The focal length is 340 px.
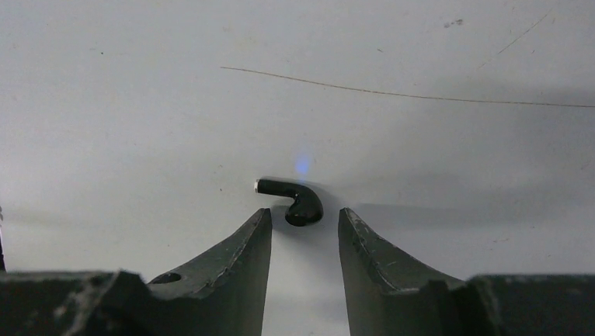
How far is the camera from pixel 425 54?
136 millimetres

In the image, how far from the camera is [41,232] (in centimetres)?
14.9

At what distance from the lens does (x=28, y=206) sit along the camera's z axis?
0.146 m

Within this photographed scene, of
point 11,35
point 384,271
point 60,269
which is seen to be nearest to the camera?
point 384,271

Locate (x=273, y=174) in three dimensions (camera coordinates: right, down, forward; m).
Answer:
(-0.010, 0.003, 0.147)

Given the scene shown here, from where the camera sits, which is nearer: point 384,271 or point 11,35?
point 384,271

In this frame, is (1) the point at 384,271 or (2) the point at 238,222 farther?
(2) the point at 238,222

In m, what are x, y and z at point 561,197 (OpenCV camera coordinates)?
(0.129, 0.014, 0.158)

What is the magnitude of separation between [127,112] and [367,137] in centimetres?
10.0

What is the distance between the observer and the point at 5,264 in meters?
0.153

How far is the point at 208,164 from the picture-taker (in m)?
0.145

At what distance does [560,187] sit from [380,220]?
8.9 cm

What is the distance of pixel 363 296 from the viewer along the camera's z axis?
8.0 cm

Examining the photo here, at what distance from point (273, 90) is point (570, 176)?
0.480 feet

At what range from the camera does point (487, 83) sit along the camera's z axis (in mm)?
141

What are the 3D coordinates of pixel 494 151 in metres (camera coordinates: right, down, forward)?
(0.090, -0.007, 0.150)

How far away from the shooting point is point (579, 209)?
6.33 inches

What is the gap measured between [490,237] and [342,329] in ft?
0.292

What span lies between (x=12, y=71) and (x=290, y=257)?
0.136 metres

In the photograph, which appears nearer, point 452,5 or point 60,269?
point 452,5

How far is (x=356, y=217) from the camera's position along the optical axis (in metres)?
0.123

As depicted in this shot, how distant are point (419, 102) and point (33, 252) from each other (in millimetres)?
184

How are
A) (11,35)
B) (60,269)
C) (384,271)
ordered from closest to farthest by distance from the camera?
(384,271) → (11,35) → (60,269)
